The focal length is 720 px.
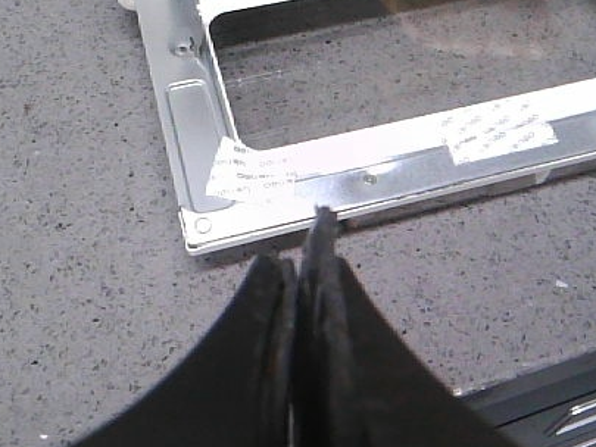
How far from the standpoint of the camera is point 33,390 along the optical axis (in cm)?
30.4

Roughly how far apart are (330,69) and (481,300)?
0.147 metres

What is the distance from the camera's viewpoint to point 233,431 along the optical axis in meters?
0.070

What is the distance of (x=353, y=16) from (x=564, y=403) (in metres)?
0.228

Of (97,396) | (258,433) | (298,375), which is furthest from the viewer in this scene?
(97,396)

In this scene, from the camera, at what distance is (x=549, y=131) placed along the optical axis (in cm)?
32.3

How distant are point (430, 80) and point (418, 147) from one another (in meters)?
0.078

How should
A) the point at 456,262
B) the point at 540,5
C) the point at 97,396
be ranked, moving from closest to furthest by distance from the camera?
1. the point at 97,396
2. the point at 456,262
3. the point at 540,5

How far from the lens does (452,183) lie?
312 mm

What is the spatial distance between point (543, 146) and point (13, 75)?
274mm

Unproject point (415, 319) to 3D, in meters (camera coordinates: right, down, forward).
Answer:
(0.051, 0.041, 0.318)

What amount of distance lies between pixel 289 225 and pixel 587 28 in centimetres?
22.2

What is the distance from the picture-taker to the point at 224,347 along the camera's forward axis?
90 millimetres

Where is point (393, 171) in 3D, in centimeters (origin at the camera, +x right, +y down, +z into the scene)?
(4.2, -2.3, 31.4)

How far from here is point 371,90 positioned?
1.241ft

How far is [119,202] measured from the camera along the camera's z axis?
1.136 feet

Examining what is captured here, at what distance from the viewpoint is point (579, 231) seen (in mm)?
337

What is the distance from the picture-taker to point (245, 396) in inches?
3.08

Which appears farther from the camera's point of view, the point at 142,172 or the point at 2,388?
the point at 142,172

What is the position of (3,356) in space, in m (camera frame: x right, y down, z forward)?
(-0.122, 0.054, 0.311)

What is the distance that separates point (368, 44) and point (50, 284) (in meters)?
0.206

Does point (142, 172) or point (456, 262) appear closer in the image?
point (456, 262)
